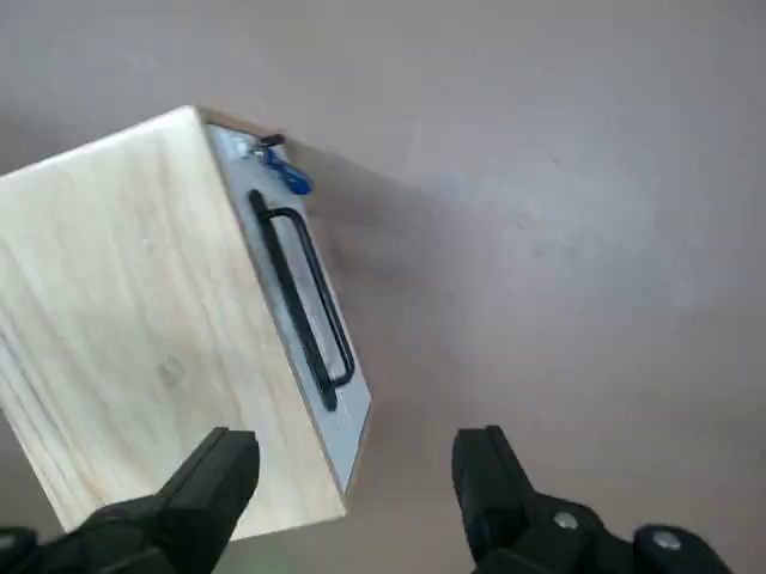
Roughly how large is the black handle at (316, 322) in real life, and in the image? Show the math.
Physical size ~ 17.4 cm
Opposite edges: (276, 208), (339, 385)
Size in pixels = sqrt((339 - 276)**2 + (385 - 208)**2) = 188 px
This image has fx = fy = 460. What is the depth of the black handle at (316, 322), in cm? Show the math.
Depth = focal length * physical size / size in pixels = 460 * 17.4 / 188 = 42.6 cm
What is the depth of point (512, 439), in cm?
57.4
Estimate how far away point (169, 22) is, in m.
0.517
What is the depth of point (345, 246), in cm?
54.8
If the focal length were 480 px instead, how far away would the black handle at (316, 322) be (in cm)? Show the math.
Depth = focal length * physical size / size in pixels = 480 * 17.4 / 188 = 44.4 cm
